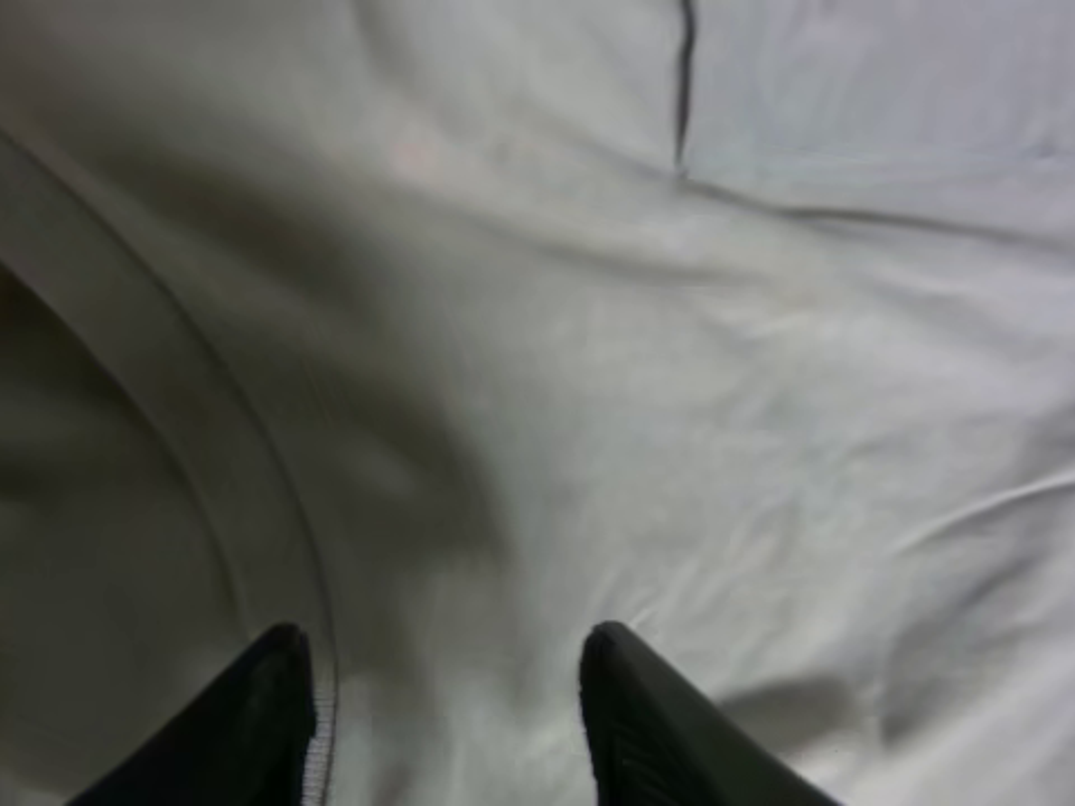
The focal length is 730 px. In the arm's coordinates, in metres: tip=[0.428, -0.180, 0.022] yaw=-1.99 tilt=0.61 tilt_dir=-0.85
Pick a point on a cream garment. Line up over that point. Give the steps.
Cream garment: at (549, 390)
Where the gripper would land: (395, 617)
Gap right in the image ~ 0.027 m
Gap up in the image ~ 0.038 m
Image right, in the arm's axes = (cos(yaw), sin(yaw)) = (cos(-1.99), sin(-1.99)) = (-0.407, -0.913)
Image up, in the arm's axes = (-sin(yaw), cos(yaw)) = (0.913, -0.407)
Move = gap right * image right + gap up * image up = 0.027 * (-0.407, -0.913) + 0.038 * (0.913, -0.407) = (0.024, -0.040) m
Target = tip + move = (0.428, -0.180) + (0.024, -0.040) = (0.452, -0.220) m
Distance to move = sqrt(0.024**2 + (-0.040)**2) = 0.047 m
Lined up before moving (within 0.02 m)? 0.047 >= 0.02, so no
